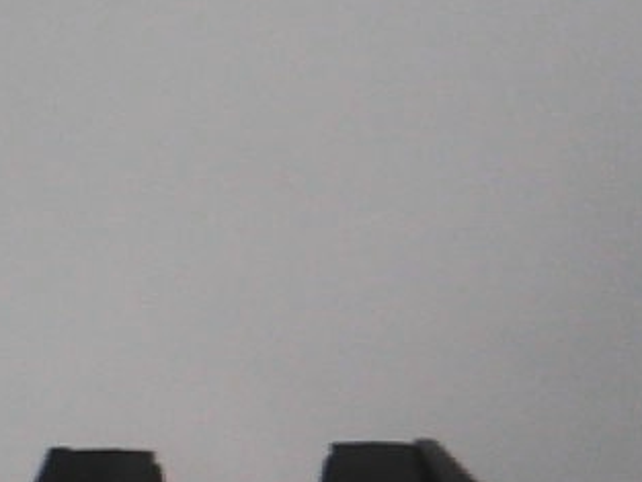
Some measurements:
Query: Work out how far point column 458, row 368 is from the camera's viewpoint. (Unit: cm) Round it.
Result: Its depth is about 78 cm.
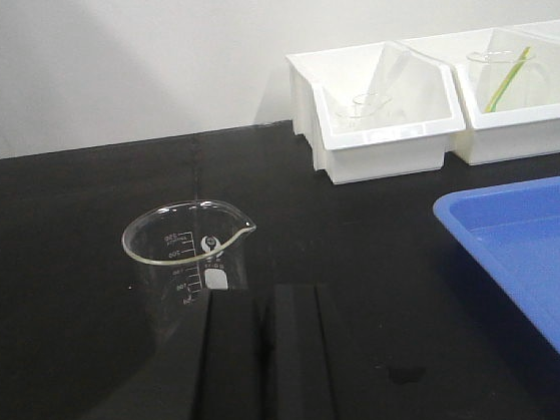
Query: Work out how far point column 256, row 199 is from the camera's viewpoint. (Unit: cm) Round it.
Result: Its depth is about 55 cm.
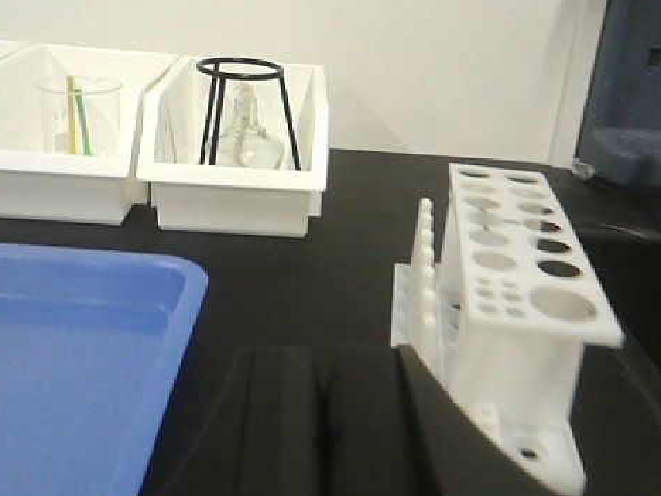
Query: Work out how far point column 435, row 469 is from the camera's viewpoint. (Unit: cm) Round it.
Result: Its depth is about 8 cm.
